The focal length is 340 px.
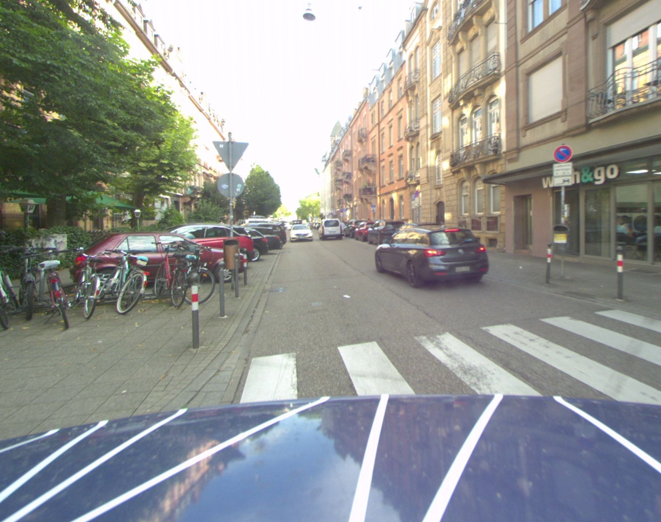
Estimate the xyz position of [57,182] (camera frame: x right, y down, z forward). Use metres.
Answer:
(-6.27, -1.90, 8.95)

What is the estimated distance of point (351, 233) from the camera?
3128 cm

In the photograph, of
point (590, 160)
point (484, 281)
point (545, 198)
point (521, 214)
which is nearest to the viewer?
point (484, 281)

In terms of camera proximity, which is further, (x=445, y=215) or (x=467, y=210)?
(x=445, y=215)

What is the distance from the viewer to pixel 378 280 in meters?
9.76

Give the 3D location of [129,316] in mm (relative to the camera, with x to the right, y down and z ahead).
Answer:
(-3165, 859, 6211)

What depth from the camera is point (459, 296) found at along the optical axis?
7065 millimetres

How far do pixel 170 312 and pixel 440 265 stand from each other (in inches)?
206

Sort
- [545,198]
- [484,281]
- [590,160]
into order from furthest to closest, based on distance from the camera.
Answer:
[545,198] → [590,160] → [484,281]

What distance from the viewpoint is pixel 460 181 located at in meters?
17.2

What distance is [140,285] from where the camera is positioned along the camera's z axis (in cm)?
638

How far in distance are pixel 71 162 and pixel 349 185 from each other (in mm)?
47507

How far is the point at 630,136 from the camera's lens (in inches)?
296

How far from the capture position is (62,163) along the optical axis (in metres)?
8.67

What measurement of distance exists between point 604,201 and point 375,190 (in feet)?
94.3

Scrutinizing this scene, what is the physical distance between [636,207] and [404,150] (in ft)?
58.6

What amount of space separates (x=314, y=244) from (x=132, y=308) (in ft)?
64.1

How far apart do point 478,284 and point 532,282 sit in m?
2.15

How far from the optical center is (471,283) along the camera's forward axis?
662 cm

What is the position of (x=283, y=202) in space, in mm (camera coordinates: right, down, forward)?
(-9495, -12967, 74936)

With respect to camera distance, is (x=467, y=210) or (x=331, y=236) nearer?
(x=467, y=210)

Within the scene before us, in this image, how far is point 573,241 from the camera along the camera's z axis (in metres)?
10.5

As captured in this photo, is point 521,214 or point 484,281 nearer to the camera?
point 484,281
